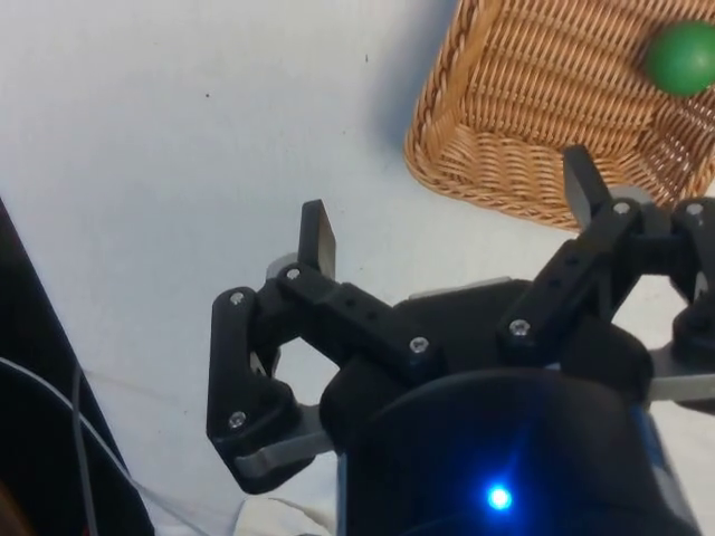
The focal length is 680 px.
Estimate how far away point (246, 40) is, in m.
0.449
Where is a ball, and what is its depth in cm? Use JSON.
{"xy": [682, 57], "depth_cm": 40.0}
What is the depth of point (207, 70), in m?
0.464
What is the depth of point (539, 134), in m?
0.472
